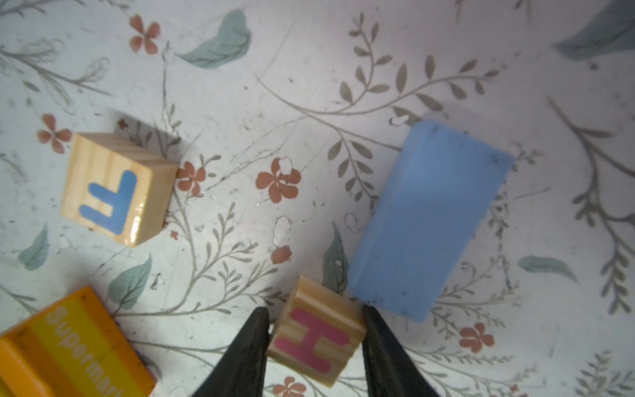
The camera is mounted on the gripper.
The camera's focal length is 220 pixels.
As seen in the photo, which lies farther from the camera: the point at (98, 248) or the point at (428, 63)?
point at (98, 248)
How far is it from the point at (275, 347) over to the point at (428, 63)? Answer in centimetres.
11.1
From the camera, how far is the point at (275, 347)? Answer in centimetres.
8.4
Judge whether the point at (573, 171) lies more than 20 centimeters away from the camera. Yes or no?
No.
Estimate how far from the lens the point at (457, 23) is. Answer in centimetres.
7.3
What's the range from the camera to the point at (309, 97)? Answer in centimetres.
8.1
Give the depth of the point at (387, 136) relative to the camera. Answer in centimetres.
8.2
